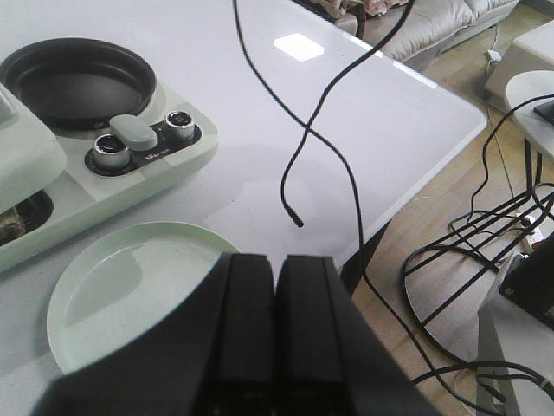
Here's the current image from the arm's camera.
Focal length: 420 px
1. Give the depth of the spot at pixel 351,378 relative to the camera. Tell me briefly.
Looks like 68 millimeters.
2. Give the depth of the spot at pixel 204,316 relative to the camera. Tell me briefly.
Looks like 83 millimeters.
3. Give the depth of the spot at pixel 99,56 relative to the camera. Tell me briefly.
Looks like 554 millimeters.
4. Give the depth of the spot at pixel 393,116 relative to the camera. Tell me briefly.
Looks like 736 millimeters.
